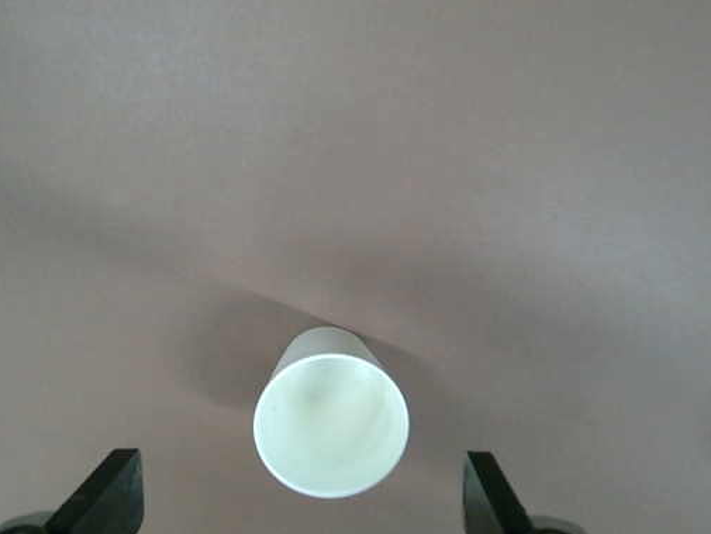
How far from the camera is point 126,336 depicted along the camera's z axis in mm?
338

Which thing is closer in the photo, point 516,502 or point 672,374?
point 516,502

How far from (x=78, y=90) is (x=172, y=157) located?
0.210 feet

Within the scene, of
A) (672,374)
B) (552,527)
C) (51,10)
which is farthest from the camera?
(672,374)

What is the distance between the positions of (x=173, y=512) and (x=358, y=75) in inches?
12.18

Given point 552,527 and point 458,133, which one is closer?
point 552,527

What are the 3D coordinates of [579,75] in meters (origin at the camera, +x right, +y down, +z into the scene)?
(0.133, -0.114, 0.328)

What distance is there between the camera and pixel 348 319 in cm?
34.8

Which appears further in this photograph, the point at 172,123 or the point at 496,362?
the point at 496,362

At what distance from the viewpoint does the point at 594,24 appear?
0.32 m

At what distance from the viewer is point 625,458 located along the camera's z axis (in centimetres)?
38.2

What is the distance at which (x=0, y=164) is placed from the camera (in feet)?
1.02

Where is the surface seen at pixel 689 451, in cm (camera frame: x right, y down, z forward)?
(23.3, 12.9, 38.4)

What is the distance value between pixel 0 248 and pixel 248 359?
0.17 metres

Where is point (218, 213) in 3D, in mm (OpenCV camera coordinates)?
(-83, -32, 328)

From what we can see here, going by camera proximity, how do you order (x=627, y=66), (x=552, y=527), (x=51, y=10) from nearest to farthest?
(x=552, y=527)
(x=51, y=10)
(x=627, y=66)

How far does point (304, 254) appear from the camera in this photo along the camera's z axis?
337 mm

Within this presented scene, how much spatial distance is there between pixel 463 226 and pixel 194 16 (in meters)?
0.20

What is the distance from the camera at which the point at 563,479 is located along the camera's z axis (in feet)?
1.25

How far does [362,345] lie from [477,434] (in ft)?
0.37

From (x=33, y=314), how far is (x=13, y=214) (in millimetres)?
63

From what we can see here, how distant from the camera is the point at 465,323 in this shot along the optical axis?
354mm

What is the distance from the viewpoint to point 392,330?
351mm
